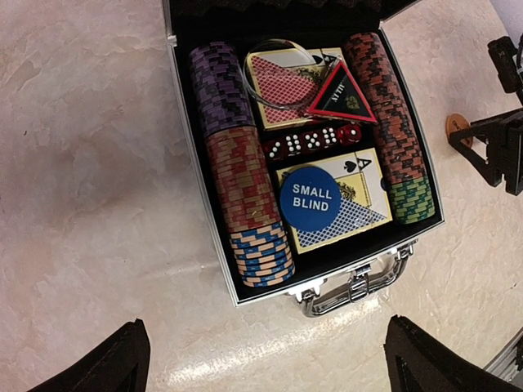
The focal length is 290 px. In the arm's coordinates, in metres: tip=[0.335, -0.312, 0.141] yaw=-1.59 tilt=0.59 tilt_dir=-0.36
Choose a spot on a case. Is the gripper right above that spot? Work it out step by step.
Case: pixel (197, 24)
Going straight down, the gripper lands at: (233, 285)
Offset right in the picture ~ -0.030 m
Offset up in the picture ~ 0.191 m
Picture right, in the arm's axes = (cos(yaw), sin(yaw)) = (cos(-1.59), sin(-1.59)) = (-0.019, -1.000)
Picture up, in the arm's axes = (-sin(yaw), cos(yaw)) = (1.000, -0.019)
Move = offset right * picture right + offset up * picture up = -0.030 * (-0.019, -1.000) + 0.191 * (1.000, -0.019) = (0.192, 0.026) m
New position = tip + move = (0.335, -0.312) + (0.192, 0.026) = (0.527, -0.286) m
Distance to move = sqrt(0.192**2 + 0.026**2) = 0.194 m
Lined up (within 0.02 m)? 0.194 >= 0.02, so no
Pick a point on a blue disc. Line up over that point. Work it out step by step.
Blue disc: pixel (309, 196)
Going straight down, the gripper lands at: (233, 285)
Offset right in the picture ~ 0.057 m
Offset up in the picture ~ 0.061 m
Picture right, in the arm's axes = (cos(yaw), sin(yaw)) = (cos(-1.59), sin(-1.59)) = (-0.019, -1.000)
Picture up, in the arm's axes = (-sin(yaw), cos(yaw)) = (1.000, -0.019)
Move = offset right * picture right + offset up * picture up = 0.057 * (-0.019, -1.000) + 0.061 * (1.000, -0.019) = (0.060, -0.058) m
New position = tip + move = (0.335, -0.312) + (0.060, -0.058) = (0.395, -0.370) m
Distance to move = sqrt(0.060**2 + (-0.058)**2) = 0.083 m
Lined up before moving (within 0.02 m)? 0.083 >= 0.02, so no
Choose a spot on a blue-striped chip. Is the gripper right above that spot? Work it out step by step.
Blue-striped chip: pixel (237, 236)
Going straight down, the gripper lands at: (233, 285)
Offset right in the picture ~ 0.002 m
Offset up in the picture ~ 0.034 m
Picture right, in the arm's axes = (cos(yaw), sin(yaw)) = (cos(-1.59), sin(-1.59)) = (-0.019, -1.000)
Picture up, in the arm's axes = (-sin(yaw), cos(yaw)) = (1.000, -0.019)
Move = offset right * picture right + offset up * picture up = 0.002 * (-0.019, -1.000) + 0.034 * (1.000, -0.019) = (0.034, -0.003) m
New position = tip + move = (0.335, -0.312) + (0.034, -0.003) = (0.369, -0.315) m
Distance to move = sqrt(0.034**2 + (-0.003)**2) = 0.034 m
Lined up (within 0.02 m)? 0.034 >= 0.02, so no
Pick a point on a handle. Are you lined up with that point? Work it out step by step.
Handle: pixel (362, 285)
Going straight down, the gripper lands at: (233, 285)
Offset right in the picture ~ 0.110 m
Offset up in the picture ~ -0.013 m
Picture right, in the arm's axes = (cos(yaw), sin(yaw)) = (cos(-1.59), sin(-1.59)) = (-0.019, -1.000)
Picture up, in the arm's axes = (-sin(yaw), cos(yaw)) = (1.000, -0.019)
Move = offset right * picture right + offset up * picture up = 0.110 * (-0.019, -1.000) + (-0.013) * (1.000, -0.019) = (-0.015, -0.110) m
New position = tip + move = (0.335, -0.312) + (-0.015, -0.110) = (0.320, -0.422) m
Distance to move = sqrt((-0.015)**2 + (-0.110)**2) = 0.111 m
Lined up (within 0.02 m)? 0.111 >= 0.02, so no
